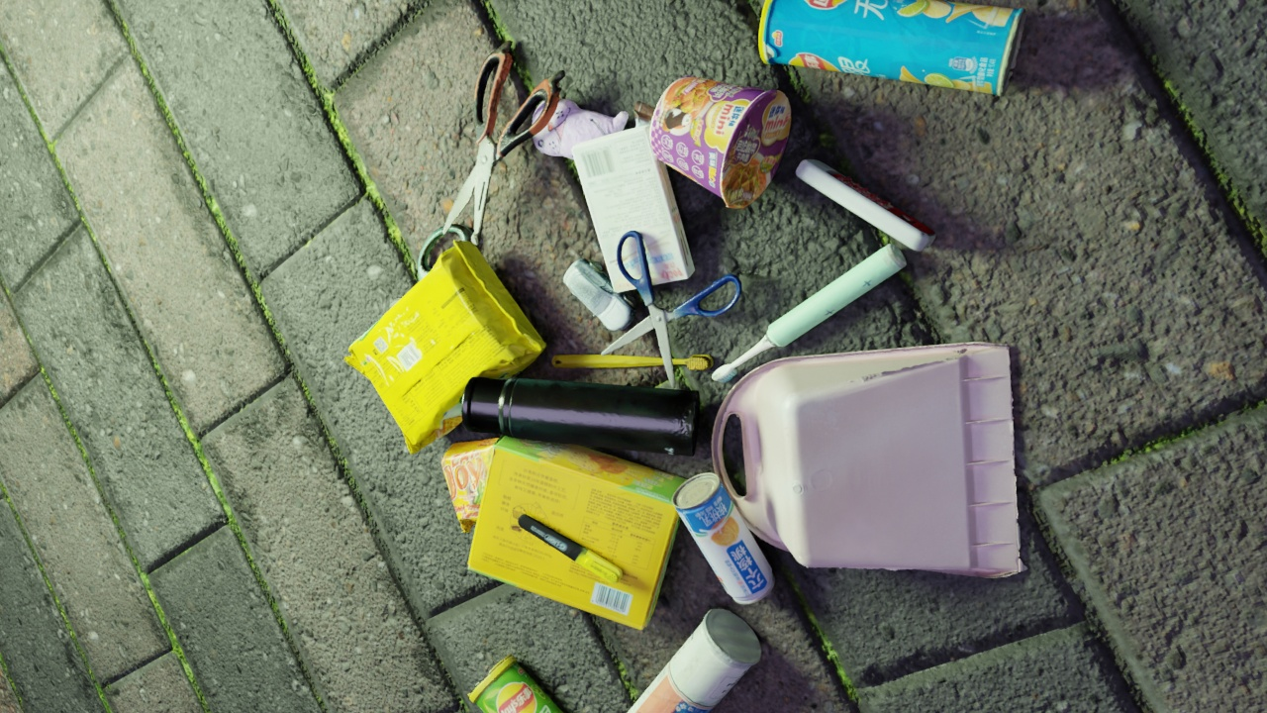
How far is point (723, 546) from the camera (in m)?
0.892
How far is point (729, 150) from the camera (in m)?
0.800
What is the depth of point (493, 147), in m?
0.960
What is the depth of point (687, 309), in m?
0.917
